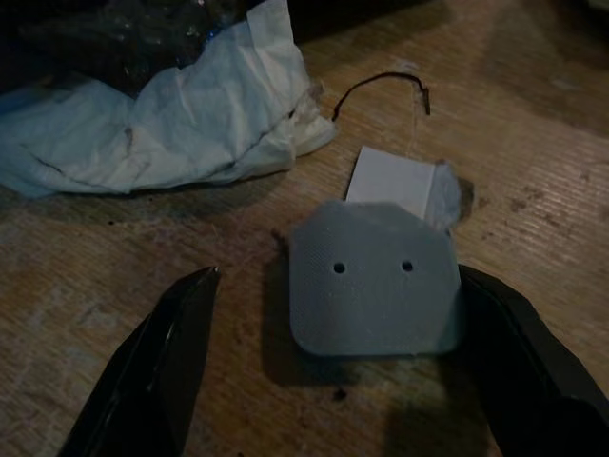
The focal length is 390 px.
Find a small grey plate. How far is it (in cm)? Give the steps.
Position in the image: (372, 277)
Edge pixels: (290, 279), (458, 276)
Size in the image = sqrt((458 - 290)^2 + (279 - 276)^2) = 168 px
Real size: about 4.2 cm
Distance from the camera = focal length * real size / size in the image = 390 * 4.2 / 168 = 9.8 cm
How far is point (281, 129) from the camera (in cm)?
12.6
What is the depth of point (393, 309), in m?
0.093
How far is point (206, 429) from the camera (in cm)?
9.6
